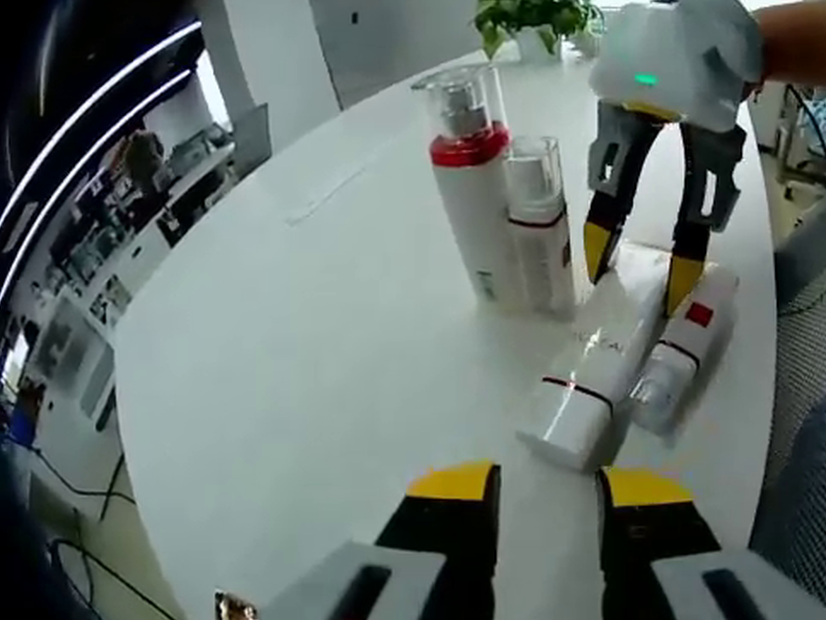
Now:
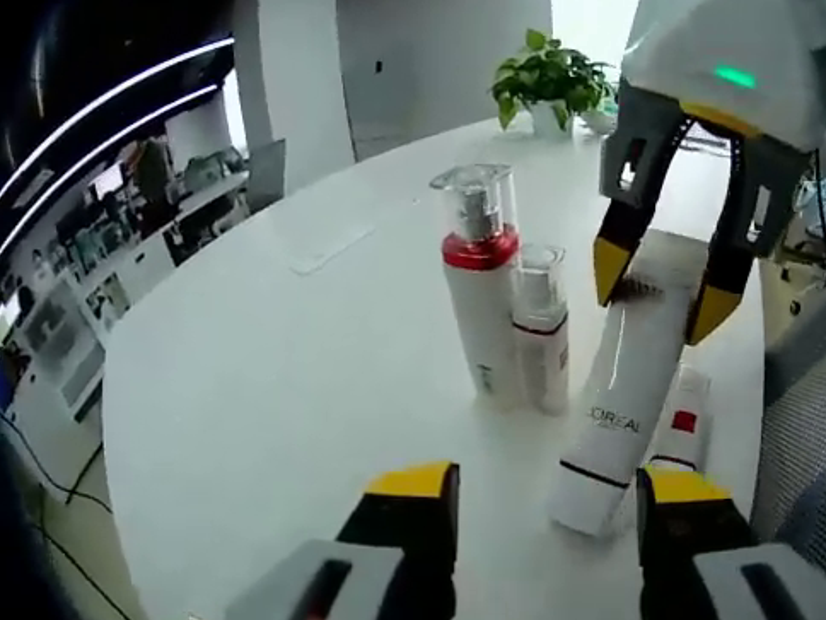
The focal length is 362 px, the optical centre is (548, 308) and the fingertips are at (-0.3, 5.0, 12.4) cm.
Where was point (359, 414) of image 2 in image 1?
[362, 345]
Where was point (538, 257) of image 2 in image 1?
[530, 147]
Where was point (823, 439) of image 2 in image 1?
out of view
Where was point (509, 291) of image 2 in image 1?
[502, 184]
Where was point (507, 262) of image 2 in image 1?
[498, 154]
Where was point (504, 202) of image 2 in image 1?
[490, 99]
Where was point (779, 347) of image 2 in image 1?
[786, 247]
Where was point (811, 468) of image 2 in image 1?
out of view
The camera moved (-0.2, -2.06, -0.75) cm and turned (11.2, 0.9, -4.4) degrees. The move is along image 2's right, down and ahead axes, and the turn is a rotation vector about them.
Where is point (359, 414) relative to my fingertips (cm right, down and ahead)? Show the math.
Same point in image 1: (362, 345)
Lens distortion: too large to triangulate
Depth by eye ≈ 25.4 cm
Right of the camera ≈ -15.3 cm
Down from the camera ≈ 8.5 cm
Offset = (right, down, depth) − fingertips = (-15.3, 8.5, 25.4) − (-0.3, 5.0, 12.4) = (-15.0, 3.5, 13.0) cm
If I closed now, would that point be between the fingertips? no
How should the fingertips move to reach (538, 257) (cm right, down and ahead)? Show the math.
Same point in image 1: (530, 147)
Lens distortion: too large to triangulate
Depth by eye ≈ 19.0 cm
Right of the camera = (x − centre x) × depth ÷ focal length = (538 − 548) × 19.0 ÷ 362 = -0.5 cm
Down from the camera = (y − centre y) × depth ÷ focal length = (257 − 308) × 19.0 ÷ 362 = -2.7 cm
Offset = (right, down, depth) − fingertips = (-0.5, -2.7, 19.0) − (-0.3, 5.0, 12.4) = (-0.2, -7.7, 6.6) cm
If I closed now, would that point be between the fingertips? no
